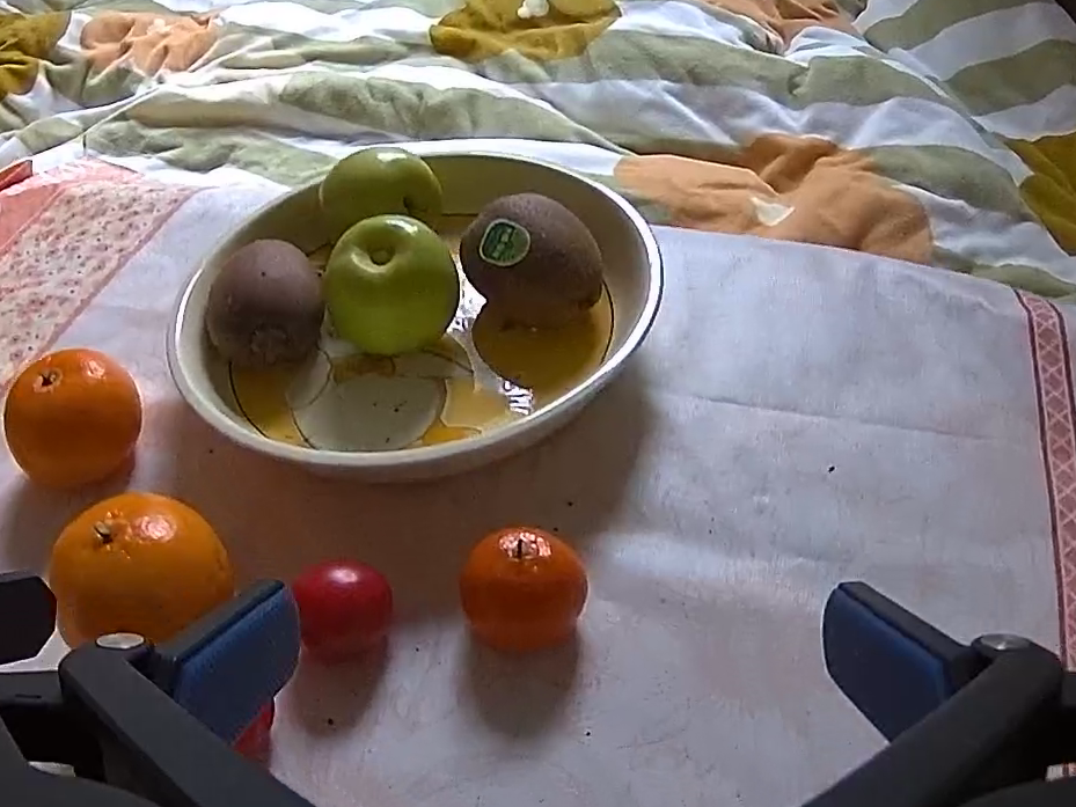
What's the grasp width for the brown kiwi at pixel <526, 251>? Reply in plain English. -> Somewhere near 0.048 m.
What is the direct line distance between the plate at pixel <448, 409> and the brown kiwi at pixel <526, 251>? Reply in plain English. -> It's about 0.067 m.
